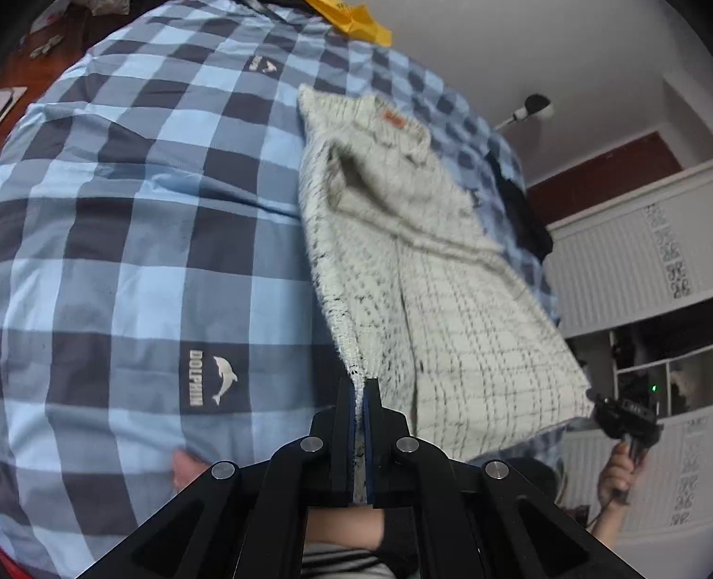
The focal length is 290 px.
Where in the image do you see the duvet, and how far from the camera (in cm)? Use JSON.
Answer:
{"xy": [120, 266], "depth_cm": 22.4}

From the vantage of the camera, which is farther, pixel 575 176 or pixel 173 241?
pixel 575 176

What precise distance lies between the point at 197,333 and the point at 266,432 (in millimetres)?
126

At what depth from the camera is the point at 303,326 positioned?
334 millimetres

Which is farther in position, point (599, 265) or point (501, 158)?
point (599, 265)

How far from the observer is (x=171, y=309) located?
24.9cm

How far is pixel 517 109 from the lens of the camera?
182.3 centimetres

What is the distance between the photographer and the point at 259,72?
40.7 cm

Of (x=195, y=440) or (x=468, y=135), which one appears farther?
(x=468, y=135)

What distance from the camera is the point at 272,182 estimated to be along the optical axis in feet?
1.19

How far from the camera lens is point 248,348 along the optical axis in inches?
11.31

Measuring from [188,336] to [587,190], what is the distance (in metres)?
3.10

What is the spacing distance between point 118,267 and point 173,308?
0.258ft

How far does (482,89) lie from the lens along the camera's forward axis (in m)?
1.74

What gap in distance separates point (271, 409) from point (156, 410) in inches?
4.89

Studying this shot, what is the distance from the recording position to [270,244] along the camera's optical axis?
336 millimetres

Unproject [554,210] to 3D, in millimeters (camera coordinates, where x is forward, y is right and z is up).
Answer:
(2296, 1953, 818)

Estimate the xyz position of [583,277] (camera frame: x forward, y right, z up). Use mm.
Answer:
(1554, 1575, 113)
